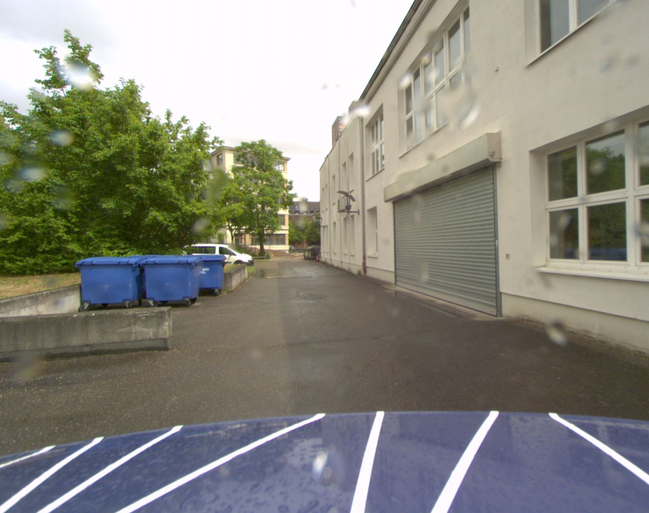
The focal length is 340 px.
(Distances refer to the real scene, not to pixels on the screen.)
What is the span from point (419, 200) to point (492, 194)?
3836 mm

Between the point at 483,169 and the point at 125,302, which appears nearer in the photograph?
the point at 483,169

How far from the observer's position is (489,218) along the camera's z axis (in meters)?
6.61

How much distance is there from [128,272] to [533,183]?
943 centimetres

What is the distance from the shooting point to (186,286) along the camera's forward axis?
31.1 feet

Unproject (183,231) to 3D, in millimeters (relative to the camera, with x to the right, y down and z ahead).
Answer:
(-6214, -1189, 16782)

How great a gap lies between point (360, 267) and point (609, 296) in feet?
45.8

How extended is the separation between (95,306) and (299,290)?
6.02 m

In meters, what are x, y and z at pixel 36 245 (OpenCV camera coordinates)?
(-8.90, -0.39, 12.49)

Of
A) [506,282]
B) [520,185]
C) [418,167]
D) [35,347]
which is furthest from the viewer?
[418,167]

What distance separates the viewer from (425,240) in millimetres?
9780

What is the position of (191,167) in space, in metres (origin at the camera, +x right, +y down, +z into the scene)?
(-5.15, -3.61, 14.56)

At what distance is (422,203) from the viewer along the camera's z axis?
987cm

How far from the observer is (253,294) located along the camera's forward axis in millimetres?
12420

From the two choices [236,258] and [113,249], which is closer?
[113,249]

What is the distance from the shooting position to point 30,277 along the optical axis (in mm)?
12602

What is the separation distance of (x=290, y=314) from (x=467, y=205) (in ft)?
16.7

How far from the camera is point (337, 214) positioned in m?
24.4

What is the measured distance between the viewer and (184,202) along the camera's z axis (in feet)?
53.6

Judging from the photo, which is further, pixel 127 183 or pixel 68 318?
pixel 127 183

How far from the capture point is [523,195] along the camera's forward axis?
554 cm

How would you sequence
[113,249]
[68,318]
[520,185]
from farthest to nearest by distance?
[113,249] → [68,318] → [520,185]

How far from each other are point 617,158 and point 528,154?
134 centimetres
